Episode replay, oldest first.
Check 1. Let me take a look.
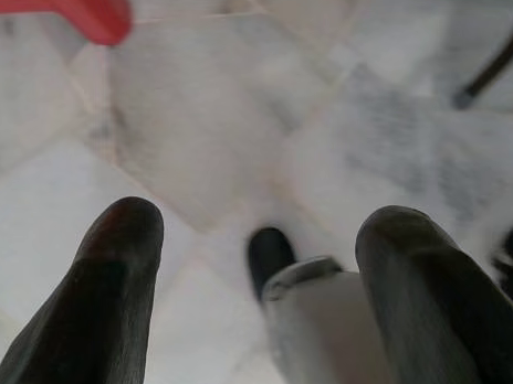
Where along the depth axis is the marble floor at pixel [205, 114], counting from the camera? About 66.9 cm.
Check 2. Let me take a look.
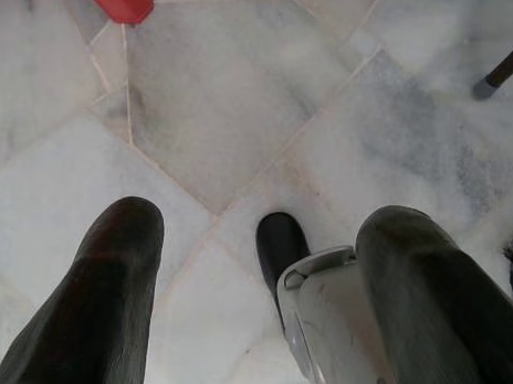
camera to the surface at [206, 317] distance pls 65.5 cm from the camera.
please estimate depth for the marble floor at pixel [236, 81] Maybe 66.8 cm.
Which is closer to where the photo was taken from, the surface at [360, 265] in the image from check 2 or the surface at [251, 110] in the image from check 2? The surface at [360, 265] in the image from check 2, it seems.
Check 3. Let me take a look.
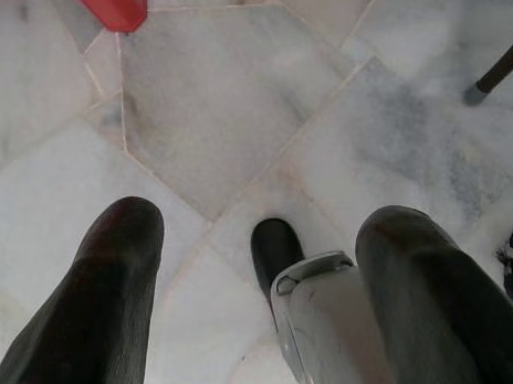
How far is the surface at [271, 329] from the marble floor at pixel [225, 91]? ~35.6 cm
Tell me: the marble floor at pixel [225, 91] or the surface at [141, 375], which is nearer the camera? It looks like the surface at [141, 375] is nearer.
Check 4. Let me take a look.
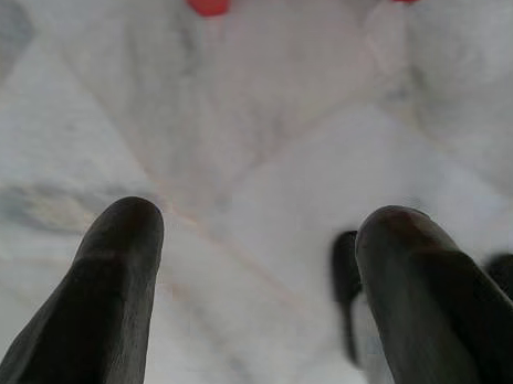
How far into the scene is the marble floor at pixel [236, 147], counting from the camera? Roughly 66.2 cm from the viewpoint.
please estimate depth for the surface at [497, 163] Approximately 65.4 cm.
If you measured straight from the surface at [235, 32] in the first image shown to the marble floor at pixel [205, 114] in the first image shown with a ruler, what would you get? Looks like 12.9 cm.
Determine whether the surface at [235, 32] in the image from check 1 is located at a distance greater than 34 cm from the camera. Yes
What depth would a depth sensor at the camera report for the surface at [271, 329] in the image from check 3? Roughly 65.1 cm.
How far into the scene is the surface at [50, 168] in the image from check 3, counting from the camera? Around 66.9 cm.
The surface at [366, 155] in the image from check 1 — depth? About 66.6 cm.
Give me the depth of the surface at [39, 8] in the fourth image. Maybe 68.7 cm.
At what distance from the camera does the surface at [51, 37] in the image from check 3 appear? The depth is 67.9 cm.
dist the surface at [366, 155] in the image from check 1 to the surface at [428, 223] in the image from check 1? About 58.8 cm.
